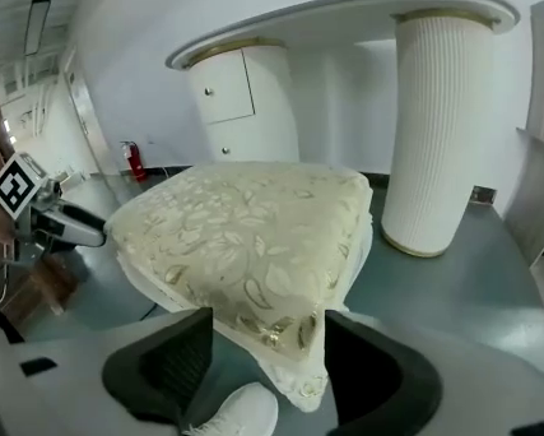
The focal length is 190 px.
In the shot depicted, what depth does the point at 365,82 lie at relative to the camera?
709mm

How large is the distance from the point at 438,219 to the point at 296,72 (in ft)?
2.85

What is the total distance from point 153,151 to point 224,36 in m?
1.69

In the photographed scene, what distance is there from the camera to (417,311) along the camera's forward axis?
1.451 feet

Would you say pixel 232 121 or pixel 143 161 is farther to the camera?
pixel 143 161

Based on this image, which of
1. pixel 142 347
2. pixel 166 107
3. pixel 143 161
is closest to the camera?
pixel 142 347

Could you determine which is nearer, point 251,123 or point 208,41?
point 208,41

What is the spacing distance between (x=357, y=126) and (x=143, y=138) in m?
1.95

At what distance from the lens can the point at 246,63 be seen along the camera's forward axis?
0.50 m

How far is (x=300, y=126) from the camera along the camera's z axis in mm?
971

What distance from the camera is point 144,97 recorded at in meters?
1.31

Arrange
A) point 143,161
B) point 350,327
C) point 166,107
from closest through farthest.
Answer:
point 350,327
point 166,107
point 143,161

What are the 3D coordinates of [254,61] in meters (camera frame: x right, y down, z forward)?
(-0.052, -0.497, 0.507)

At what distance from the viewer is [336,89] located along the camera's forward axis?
30.75 inches

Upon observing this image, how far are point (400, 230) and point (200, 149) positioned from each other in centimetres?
142.8

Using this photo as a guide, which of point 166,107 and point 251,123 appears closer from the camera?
point 251,123

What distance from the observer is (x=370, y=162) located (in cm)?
92.6

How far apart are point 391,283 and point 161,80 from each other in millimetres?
1863

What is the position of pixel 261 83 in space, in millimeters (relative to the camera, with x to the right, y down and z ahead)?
(-30, -446, 557)

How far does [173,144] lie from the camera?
4.988 feet

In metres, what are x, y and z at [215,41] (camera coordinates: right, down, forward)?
(-0.154, -0.503, 0.415)

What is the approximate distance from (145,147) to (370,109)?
6.672ft

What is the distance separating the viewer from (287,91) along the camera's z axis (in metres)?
0.64
